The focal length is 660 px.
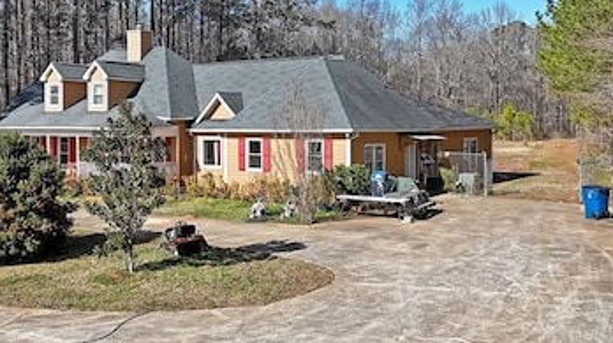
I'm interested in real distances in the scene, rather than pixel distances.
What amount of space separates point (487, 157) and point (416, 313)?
1734 cm

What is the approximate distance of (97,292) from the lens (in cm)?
1040

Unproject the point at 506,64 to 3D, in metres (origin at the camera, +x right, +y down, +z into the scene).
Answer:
(18.16, -9.98, 63.18)

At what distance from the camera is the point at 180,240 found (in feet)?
41.9

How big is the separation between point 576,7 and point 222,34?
1057 inches

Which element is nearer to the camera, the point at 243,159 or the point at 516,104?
the point at 243,159

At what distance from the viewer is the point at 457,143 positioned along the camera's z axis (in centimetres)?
2596

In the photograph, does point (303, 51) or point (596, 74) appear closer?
point (596, 74)

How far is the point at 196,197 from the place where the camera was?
2234cm

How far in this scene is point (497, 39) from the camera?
65.6 meters

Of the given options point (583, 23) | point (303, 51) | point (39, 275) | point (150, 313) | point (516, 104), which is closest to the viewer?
point (150, 313)

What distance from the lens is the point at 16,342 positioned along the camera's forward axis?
808cm

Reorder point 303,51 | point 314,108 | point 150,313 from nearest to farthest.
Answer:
point 150,313
point 314,108
point 303,51

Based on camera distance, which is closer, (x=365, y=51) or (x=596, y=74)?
(x=596, y=74)

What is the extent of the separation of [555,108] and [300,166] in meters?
48.5

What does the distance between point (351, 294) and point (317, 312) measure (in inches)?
44.2

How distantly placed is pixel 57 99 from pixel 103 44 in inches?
628

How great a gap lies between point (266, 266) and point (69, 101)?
1679cm

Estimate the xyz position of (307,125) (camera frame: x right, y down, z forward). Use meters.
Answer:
(-0.01, -1.34, 19.34)

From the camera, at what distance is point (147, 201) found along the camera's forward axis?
11.5 metres

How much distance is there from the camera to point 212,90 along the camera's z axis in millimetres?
25887

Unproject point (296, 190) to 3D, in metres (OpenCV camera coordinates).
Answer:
(-0.30, 0.52, 18.50)

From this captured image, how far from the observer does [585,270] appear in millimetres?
12687
